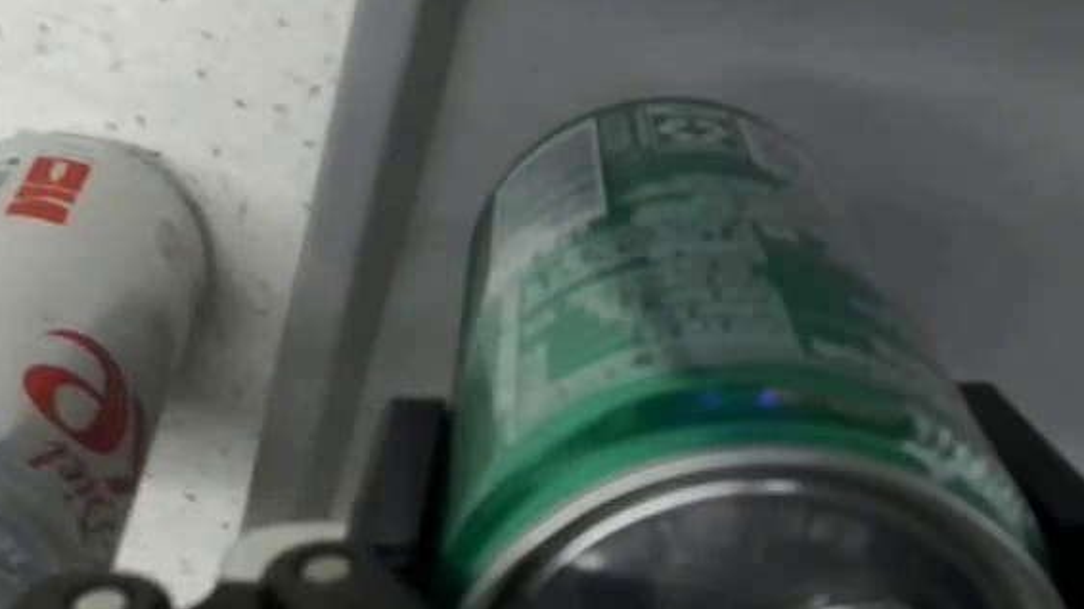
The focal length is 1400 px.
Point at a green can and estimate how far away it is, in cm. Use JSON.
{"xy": [744, 531], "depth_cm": 12.4}
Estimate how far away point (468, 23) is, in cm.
26.4
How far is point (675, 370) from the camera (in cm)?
13.2
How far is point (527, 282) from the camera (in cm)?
16.4
